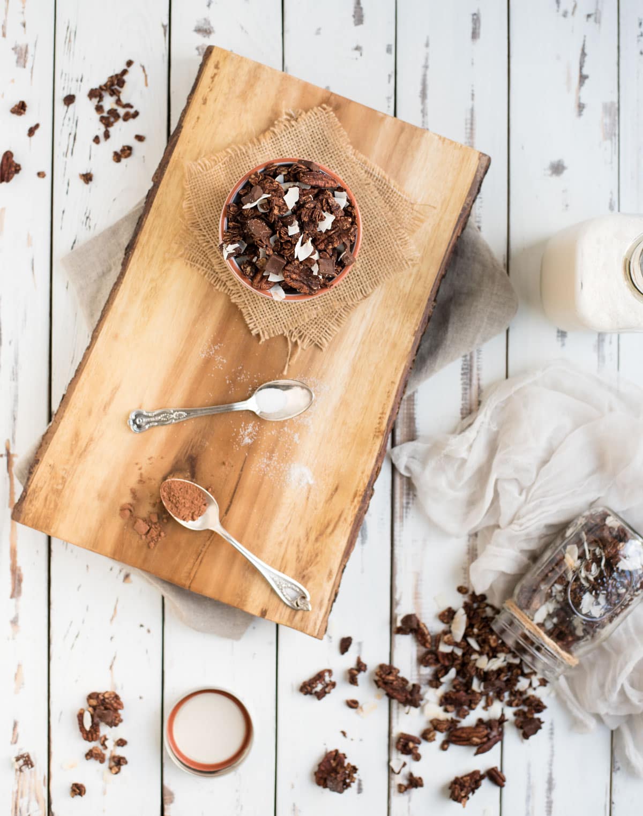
closer: the jar lid near x=208, y=732 or the small ceramic dish near x=233, y=260: the small ceramic dish
Euclidean distance the bowl of chocolate granola near x=290, y=230 to the jar lid near x=208, y=732: 40.8 cm
length estimate for the silver spoon near x=260, y=402: 13.8 cm
the jar lid near x=208, y=732 measured width: 7.0 cm
real distance the silver spoon near x=260, y=402 to the beige linen cloth near x=444, y=340: 16.3 cm
